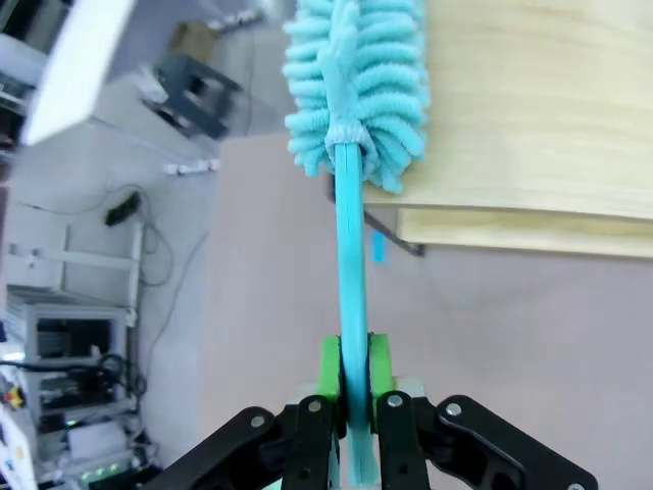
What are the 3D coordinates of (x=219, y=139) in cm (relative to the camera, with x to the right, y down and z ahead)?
(-58.5, -59.2, 184.7)

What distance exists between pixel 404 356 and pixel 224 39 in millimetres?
2245

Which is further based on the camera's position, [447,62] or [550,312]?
[550,312]

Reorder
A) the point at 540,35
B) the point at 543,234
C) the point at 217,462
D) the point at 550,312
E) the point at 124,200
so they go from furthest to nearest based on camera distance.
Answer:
the point at 124,200 → the point at 550,312 → the point at 543,234 → the point at 540,35 → the point at 217,462

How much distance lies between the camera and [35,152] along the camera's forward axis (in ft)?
9.435

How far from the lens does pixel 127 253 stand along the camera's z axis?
79.85 inches

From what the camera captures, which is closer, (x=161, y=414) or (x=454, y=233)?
(x=454, y=233)

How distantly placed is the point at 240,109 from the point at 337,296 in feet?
5.298

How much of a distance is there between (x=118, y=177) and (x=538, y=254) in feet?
8.053

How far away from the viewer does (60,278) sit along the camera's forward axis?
232.8 cm

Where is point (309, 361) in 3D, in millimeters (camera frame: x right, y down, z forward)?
(-34, 181, 589)

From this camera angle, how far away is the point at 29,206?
277.8cm

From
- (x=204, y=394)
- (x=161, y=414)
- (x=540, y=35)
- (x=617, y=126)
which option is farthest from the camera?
(x=161, y=414)

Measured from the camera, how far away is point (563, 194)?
0.588 feet

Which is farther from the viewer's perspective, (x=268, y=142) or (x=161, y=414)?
(x=161, y=414)

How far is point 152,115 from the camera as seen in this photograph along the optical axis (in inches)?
83.17

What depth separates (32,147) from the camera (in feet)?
9.601

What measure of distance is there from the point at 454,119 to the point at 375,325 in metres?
0.400

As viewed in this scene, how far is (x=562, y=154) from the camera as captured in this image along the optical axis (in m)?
0.180

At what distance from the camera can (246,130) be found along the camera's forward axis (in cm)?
183.7

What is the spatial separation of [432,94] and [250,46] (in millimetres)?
2113

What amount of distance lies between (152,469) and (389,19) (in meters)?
2.394

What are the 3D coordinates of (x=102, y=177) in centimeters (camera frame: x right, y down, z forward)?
(-161.1, -52.3, 224.6)
